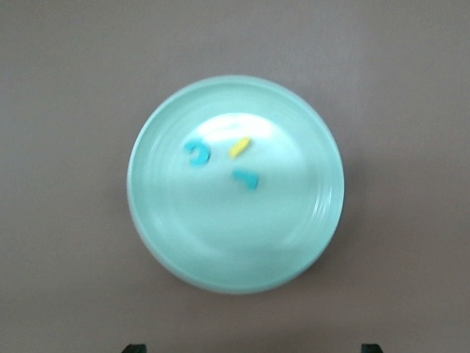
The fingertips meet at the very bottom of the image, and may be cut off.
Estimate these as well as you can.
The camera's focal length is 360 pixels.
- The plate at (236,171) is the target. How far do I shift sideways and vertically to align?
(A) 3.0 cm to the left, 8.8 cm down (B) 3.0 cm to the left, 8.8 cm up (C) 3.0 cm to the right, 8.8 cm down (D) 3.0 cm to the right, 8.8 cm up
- B
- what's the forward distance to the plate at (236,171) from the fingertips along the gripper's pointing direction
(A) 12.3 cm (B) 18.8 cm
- B
